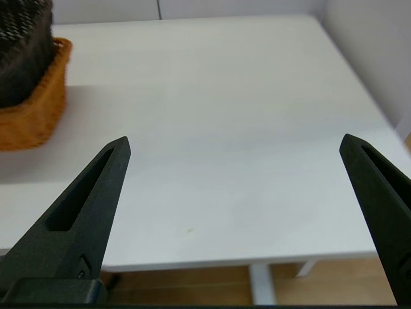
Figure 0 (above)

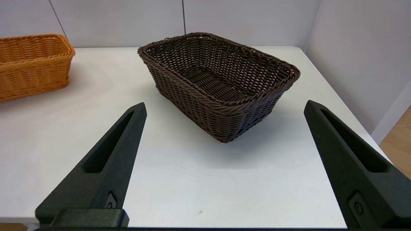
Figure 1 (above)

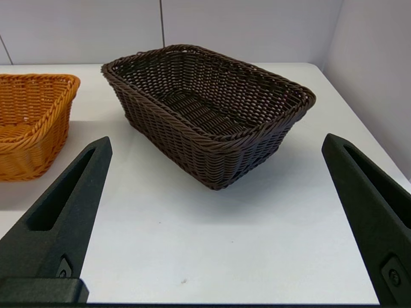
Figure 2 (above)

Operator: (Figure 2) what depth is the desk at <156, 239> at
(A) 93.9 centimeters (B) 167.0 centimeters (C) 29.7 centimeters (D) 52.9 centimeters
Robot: (C) 29.7 centimeters
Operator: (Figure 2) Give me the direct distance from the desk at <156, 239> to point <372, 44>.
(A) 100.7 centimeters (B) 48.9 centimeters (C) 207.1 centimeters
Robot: (B) 48.9 centimeters
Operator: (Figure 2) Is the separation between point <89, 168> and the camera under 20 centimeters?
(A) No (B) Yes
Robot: (B) Yes
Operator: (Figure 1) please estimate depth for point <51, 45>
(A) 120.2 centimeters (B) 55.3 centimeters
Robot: (B) 55.3 centimeters
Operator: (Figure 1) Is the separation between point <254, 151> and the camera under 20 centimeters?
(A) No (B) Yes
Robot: (A) No
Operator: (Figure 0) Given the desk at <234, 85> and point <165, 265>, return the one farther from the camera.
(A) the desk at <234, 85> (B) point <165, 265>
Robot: (A) the desk at <234, 85>
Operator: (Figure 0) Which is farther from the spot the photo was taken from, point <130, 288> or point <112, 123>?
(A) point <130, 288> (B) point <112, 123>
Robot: (A) point <130, 288>
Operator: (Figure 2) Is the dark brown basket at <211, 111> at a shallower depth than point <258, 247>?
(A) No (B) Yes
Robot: (A) No
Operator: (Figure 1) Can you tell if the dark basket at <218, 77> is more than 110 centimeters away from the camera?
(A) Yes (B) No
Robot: (B) No
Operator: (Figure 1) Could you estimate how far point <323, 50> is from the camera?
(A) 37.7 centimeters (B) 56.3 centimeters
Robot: (B) 56.3 centimeters
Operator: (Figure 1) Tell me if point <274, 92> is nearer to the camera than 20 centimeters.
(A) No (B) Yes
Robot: (A) No
